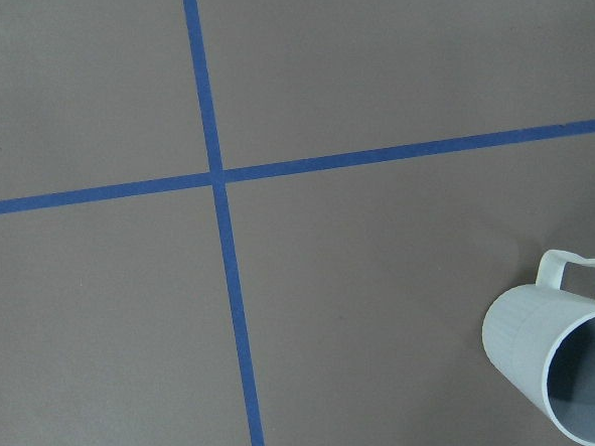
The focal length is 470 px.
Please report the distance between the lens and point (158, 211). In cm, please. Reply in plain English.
Point (158, 211) has a depth from the camera of 35.4 centimeters.
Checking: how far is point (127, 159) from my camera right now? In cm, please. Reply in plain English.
In camera coordinates, point (127, 159) has a depth of 35.2 centimeters.
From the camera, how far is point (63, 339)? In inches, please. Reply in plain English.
In this image, the depth of point (63, 339) is roughly 14.1 inches.
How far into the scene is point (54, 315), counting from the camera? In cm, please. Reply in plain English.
Seen from the camera, point (54, 315) lies at a depth of 35.8 centimeters.
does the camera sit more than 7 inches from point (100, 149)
Yes
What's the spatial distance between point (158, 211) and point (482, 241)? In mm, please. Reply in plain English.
The distance of point (158, 211) from point (482, 241) is about 248 millimeters.
